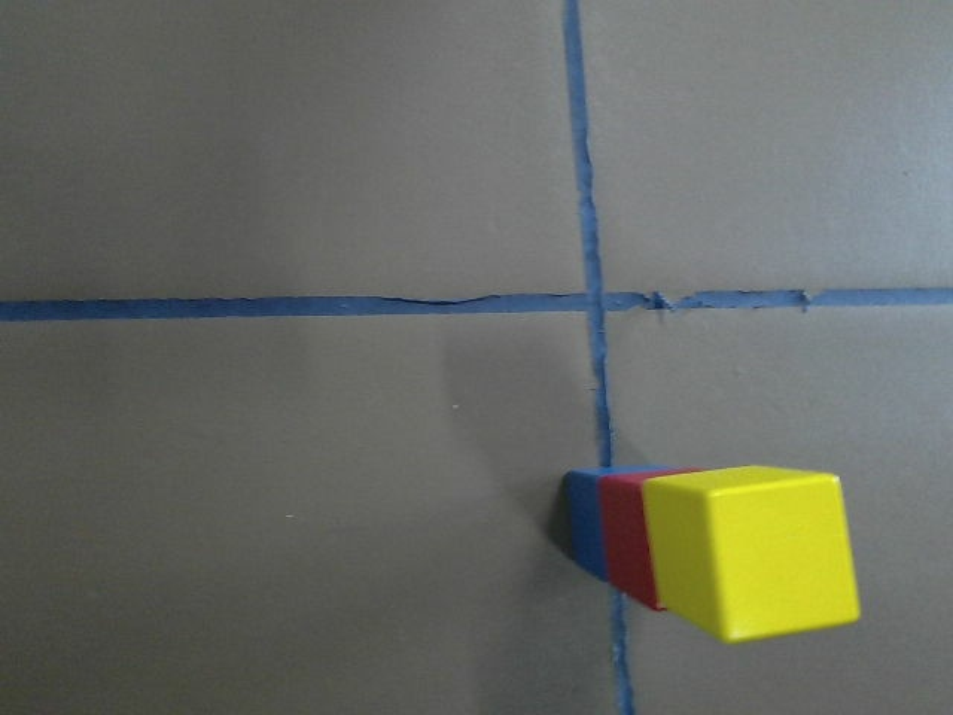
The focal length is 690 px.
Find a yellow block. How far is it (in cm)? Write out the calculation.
Location: (749, 542)
Edges: (654, 566), (847, 537)
Size in pixels = √((847 - 654)² + (566 - 537)²) = 195 px
True size ≈ 6.6 cm
Distance from the camera = focal length × true size / size in pixels = 690 × 6.6 / 195 = 23.4 cm
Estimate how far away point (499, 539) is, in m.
0.36
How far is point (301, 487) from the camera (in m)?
0.35
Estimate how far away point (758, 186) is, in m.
0.40
